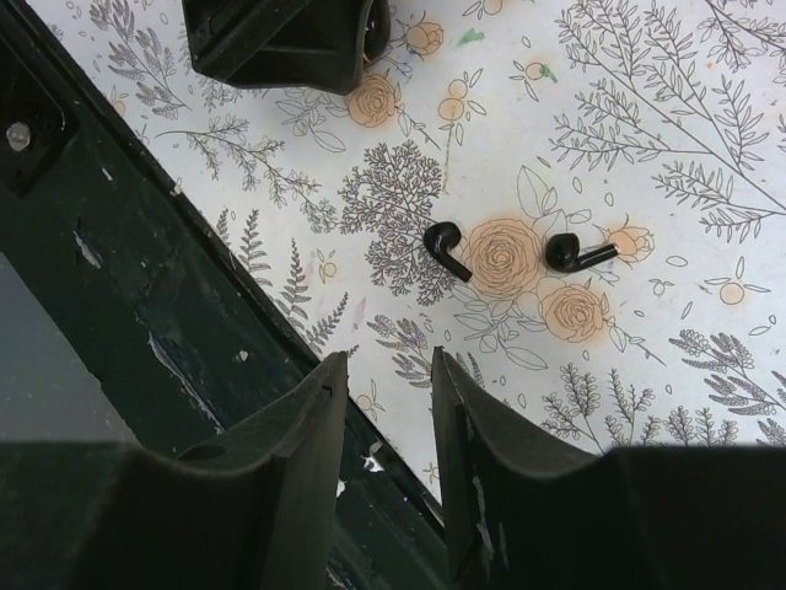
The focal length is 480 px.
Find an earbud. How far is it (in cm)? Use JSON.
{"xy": [443, 236], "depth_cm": 22.9}
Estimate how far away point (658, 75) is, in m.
0.209
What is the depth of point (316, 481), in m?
0.091
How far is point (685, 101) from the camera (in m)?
0.207
